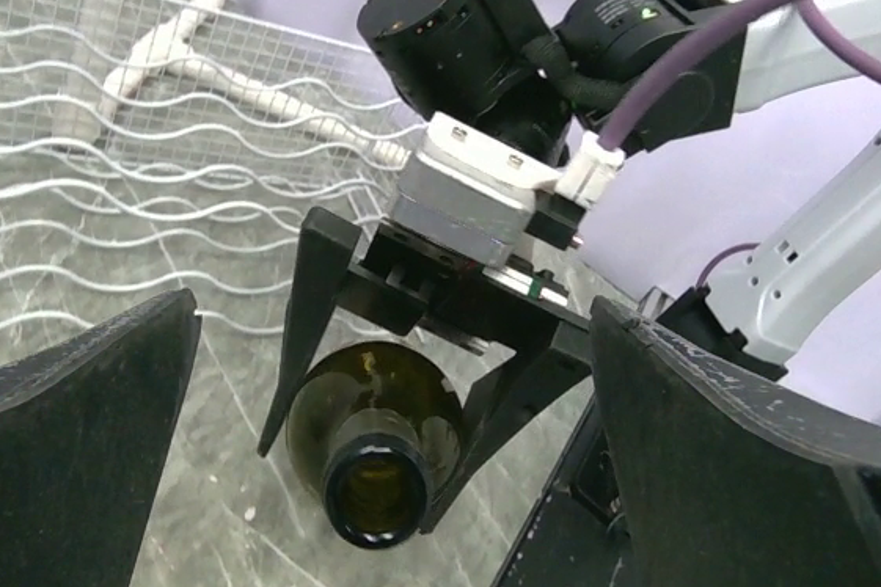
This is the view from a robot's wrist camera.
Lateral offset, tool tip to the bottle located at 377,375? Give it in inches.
The TCP must translate sideways to align with the bottle located at 377,375, by 0.4 in left.
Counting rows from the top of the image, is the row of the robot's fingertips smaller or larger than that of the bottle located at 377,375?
The row number is smaller for the robot's fingertips.
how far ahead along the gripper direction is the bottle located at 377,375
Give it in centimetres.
Depth-wise, along the approach, the bottle located at 377,375 lies in front of the fingers by 4.3 cm.
